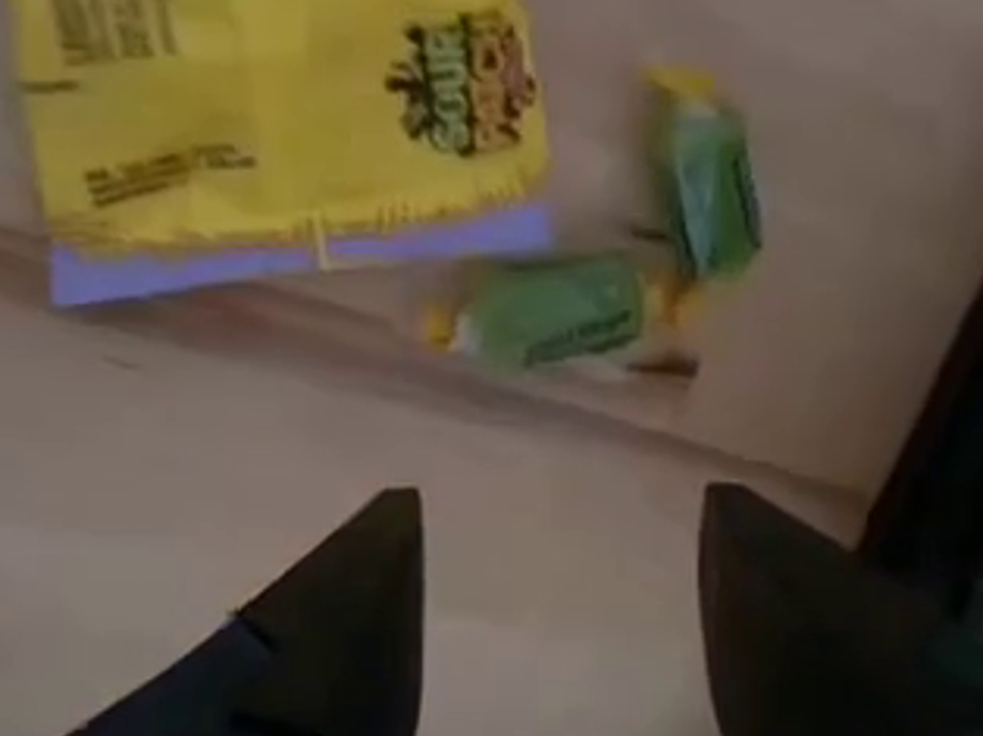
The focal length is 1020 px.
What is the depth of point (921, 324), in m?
0.20
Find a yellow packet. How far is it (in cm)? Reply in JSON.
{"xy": [258, 32], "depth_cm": 14.6}
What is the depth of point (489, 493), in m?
0.19
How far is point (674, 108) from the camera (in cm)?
16.8
